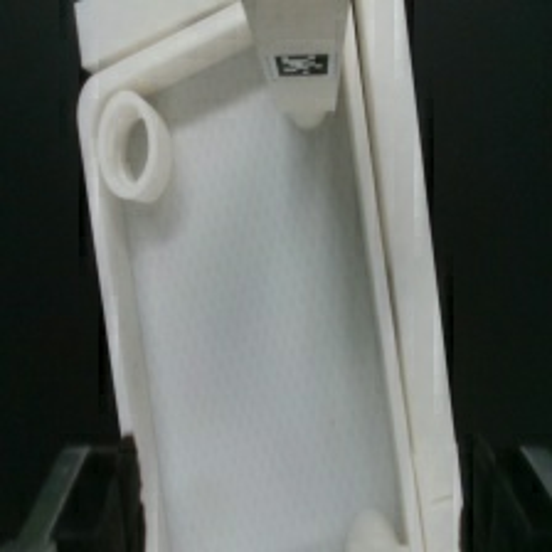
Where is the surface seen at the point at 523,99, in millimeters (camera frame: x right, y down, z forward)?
(136, -54, 217)

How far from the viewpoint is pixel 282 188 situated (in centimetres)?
23.0

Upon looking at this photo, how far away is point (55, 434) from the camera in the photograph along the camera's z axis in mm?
252

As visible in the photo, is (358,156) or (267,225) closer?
(358,156)

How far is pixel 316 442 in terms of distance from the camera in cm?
23.2

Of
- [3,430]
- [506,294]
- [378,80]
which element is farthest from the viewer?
[3,430]

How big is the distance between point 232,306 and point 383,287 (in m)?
0.088

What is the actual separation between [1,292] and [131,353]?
100 millimetres

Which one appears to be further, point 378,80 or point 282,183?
point 282,183

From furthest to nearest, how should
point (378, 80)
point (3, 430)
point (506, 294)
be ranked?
point (3, 430) → point (506, 294) → point (378, 80)

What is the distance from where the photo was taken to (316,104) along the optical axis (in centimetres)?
19.4

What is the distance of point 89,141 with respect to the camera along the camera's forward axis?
0.214 metres

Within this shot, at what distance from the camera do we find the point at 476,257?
22.2cm

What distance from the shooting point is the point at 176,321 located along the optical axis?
23.8 cm

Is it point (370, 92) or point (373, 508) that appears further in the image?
point (373, 508)

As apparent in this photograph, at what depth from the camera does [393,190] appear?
19.9cm

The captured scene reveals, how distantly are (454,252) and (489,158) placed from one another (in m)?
0.035

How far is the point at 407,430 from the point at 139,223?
0.556 ft

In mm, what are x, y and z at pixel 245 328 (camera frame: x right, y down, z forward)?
(-21, 19, 234)

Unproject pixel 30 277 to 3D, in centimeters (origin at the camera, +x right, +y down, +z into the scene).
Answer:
(-16.0, 0.2, 25.0)

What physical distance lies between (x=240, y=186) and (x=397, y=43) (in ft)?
0.319

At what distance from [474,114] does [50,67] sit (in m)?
0.254

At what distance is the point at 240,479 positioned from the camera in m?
0.237
